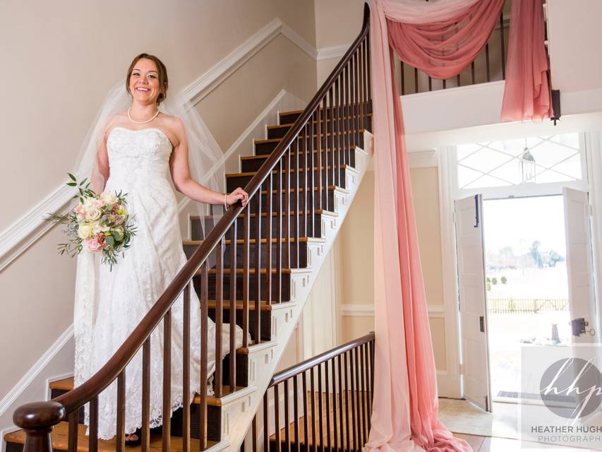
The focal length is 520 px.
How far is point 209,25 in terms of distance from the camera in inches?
176

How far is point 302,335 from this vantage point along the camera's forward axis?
17.8 ft

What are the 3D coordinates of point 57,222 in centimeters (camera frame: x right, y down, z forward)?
(-137, -2, 291)

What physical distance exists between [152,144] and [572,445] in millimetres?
4163

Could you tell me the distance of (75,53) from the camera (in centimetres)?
311

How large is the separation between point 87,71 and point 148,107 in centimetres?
97

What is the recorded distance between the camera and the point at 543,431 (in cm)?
470

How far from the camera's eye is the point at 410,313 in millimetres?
3814

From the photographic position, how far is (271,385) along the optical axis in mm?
2692

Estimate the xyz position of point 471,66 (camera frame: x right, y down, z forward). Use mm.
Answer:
(1558, -1460, 4803)

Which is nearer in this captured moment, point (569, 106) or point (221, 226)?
point (221, 226)

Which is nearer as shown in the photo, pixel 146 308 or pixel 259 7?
pixel 146 308

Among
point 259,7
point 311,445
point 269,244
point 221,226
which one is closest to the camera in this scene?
point 221,226

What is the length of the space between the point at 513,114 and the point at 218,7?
2667 millimetres

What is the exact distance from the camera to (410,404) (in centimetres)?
379

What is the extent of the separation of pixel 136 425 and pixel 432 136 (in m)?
3.63

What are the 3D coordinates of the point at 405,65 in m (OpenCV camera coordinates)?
(1.21, -1.86, 6.07)

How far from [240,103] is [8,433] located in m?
3.22

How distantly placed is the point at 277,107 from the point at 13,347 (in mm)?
3567

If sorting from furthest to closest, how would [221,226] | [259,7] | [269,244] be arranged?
[259,7] > [269,244] > [221,226]

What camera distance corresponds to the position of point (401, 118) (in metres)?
4.11

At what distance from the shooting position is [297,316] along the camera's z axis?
9.53ft
